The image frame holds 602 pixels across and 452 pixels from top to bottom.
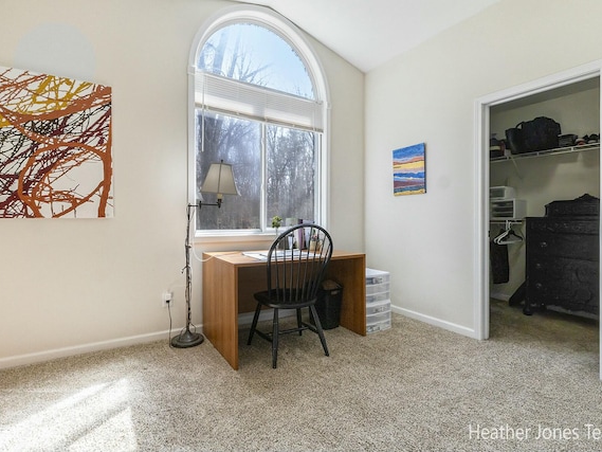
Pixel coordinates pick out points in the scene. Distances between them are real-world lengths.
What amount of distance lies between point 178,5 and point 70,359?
2834mm

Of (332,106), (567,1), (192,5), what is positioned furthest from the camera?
(332,106)

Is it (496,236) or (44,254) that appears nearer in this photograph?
(44,254)

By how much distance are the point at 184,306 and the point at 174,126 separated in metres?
1.50

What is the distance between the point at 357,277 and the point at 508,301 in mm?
2255

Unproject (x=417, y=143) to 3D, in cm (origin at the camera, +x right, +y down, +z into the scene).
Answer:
(112, -79, 326)

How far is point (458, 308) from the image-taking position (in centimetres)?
293

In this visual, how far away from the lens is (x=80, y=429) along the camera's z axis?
5.26 feet

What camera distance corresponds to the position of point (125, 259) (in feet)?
8.54

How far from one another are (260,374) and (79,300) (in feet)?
4.72

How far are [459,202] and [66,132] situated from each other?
10.1 ft

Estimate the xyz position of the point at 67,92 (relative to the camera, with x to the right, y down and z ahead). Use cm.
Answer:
(-164, -94, 238)

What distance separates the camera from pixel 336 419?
1.65 m

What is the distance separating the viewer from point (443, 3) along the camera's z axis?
8.83 ft

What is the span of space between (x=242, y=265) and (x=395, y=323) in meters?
1.71

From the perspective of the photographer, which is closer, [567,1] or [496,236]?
[567,1]

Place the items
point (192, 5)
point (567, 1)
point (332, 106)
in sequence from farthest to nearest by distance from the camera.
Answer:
point (332, 106), point (192, 5), point (567, 1)

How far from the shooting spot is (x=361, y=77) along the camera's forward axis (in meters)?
3.88

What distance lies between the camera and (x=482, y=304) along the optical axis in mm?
2752

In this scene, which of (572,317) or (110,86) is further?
(572,317)

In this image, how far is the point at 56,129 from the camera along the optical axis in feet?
7.74

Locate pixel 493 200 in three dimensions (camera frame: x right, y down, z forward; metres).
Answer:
(2.13, -0.28, 3.74)

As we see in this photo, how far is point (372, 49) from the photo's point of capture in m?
3.44
